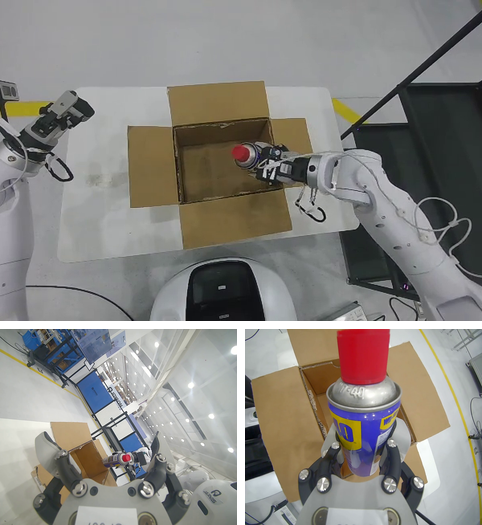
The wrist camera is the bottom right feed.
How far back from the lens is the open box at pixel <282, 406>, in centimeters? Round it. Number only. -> 19
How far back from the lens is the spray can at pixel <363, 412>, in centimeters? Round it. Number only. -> 6
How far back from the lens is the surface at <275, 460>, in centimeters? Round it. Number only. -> 18
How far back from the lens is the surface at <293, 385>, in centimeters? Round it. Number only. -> 20
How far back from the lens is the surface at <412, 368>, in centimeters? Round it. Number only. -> 26
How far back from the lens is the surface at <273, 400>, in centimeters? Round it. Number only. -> 19
